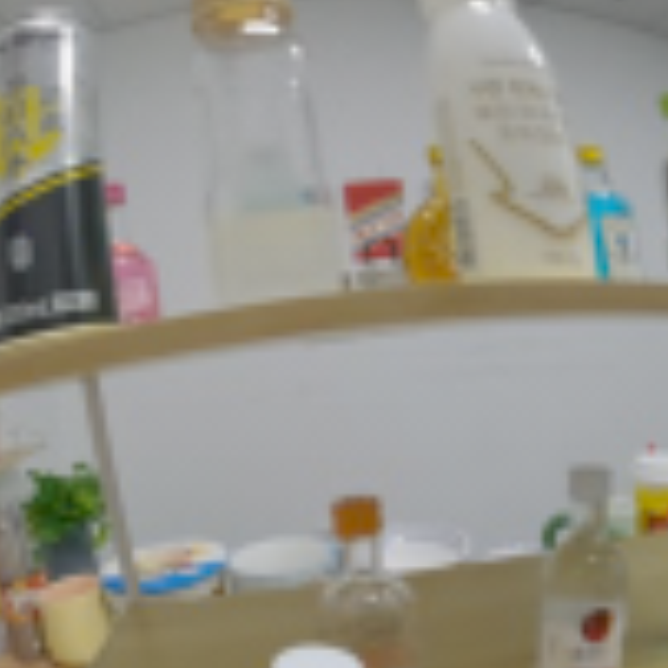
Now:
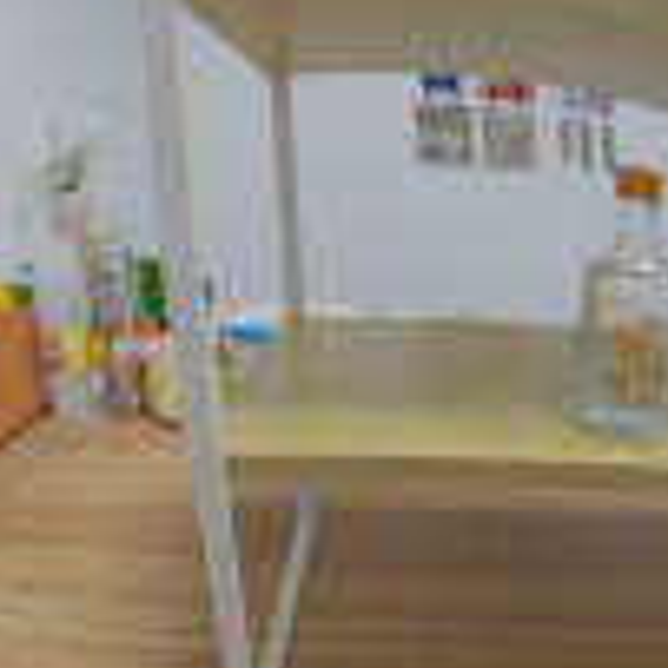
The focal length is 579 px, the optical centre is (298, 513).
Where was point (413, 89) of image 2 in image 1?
hidden
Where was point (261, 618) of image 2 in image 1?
out of view
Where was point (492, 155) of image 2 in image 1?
hidden
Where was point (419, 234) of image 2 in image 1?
[313, 417]
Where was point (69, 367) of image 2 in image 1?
out of view
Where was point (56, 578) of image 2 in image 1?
out of view
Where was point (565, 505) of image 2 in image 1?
out of view
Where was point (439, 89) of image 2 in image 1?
hidden
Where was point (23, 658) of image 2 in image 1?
out of view
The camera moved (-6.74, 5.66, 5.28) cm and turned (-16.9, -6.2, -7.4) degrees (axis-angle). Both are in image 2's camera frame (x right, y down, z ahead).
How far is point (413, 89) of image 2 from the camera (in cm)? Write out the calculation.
Match in image 1: hidden, so can't triangulate
Estimated depth ≈ 147.3 cm
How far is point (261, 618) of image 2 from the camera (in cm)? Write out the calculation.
Match in image 1: out of view, so can't triangulate
Estimated depth ≈ 35.3 cm
